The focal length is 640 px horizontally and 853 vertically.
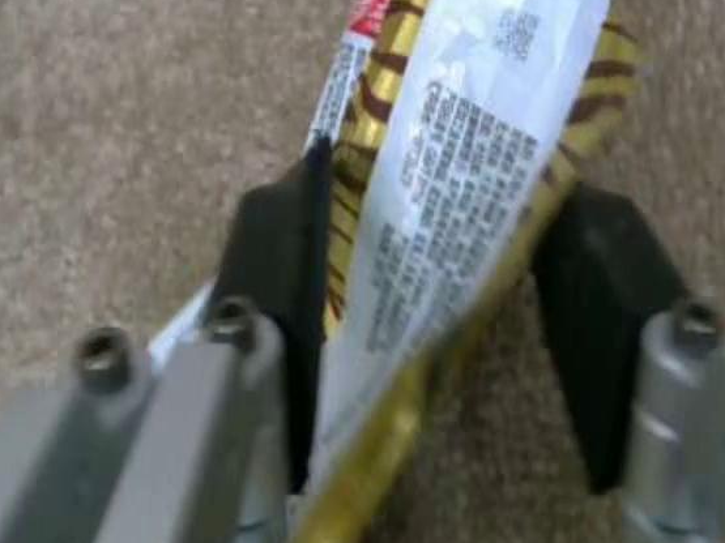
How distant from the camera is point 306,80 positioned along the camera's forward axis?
0.176 m

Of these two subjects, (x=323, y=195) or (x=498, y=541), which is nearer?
(x=323, y=195)

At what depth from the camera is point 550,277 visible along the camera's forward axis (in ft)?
0.382

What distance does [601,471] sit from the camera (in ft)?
0.315

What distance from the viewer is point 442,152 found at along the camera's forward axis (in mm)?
118

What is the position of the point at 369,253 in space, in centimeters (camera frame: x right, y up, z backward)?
(0.1, 0.3, -12.5)

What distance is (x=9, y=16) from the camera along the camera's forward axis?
20.5 cm

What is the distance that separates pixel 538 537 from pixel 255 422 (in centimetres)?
8.0

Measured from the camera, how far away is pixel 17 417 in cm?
7.4

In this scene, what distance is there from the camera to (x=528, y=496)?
14.0 cm

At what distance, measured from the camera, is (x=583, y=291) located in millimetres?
101

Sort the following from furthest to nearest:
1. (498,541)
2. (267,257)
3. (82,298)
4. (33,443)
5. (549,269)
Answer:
(82,298), (498,541), (549,269), (267,257), (33,443)

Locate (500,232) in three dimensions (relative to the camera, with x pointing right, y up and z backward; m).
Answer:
(0.025, 0.006, -0.117)

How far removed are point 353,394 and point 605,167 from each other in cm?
7.5

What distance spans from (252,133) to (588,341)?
0.349 feet

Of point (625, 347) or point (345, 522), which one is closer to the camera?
point (625, 347)
